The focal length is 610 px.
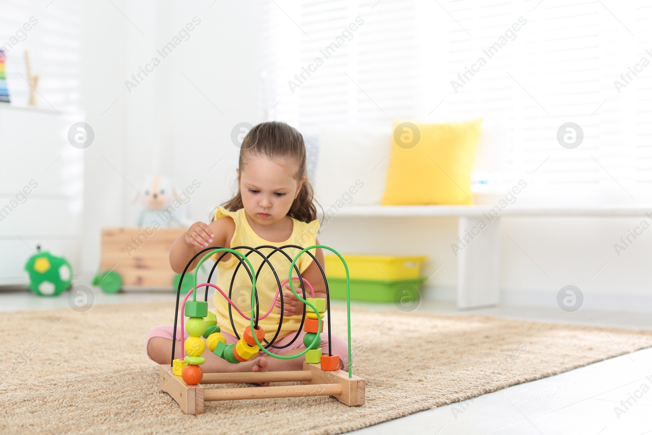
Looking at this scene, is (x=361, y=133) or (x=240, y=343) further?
(x=361, y=133)

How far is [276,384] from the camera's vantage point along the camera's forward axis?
1.05 meters

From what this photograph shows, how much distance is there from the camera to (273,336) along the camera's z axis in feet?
3.59

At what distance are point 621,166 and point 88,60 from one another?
8.66 ft

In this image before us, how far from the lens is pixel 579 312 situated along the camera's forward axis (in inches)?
85.7

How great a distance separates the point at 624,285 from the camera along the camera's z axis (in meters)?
2.23

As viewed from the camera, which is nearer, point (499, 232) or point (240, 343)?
point (240, 343)

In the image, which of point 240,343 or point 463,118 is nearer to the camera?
point 240,343

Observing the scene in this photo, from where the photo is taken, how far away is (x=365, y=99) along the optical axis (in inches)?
114

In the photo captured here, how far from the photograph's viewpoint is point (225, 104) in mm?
3219

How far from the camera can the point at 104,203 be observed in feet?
10.8

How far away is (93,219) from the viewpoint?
10.7 feet

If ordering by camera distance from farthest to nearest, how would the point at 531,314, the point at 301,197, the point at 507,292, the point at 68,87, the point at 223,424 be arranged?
the point at 68,87
the point at 507,292
the point at 531,314
the point at 301,197
the point at 223,424

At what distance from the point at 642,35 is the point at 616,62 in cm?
12

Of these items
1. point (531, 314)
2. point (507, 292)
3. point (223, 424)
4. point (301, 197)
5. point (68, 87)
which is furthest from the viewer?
point (68, 87)

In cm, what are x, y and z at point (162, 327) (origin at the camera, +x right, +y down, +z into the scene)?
(-30, 20, 110)

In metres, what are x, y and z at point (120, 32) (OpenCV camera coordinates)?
(-1.12, -1.01, 3.32)

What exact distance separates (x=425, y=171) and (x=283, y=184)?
154cm

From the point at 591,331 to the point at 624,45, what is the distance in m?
1.17

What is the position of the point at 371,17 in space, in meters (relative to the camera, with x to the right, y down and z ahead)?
(0.22, -0.94, 2.86)

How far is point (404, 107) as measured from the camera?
2771mm

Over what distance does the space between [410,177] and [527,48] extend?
0.70 meters

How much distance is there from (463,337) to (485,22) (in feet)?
4.96
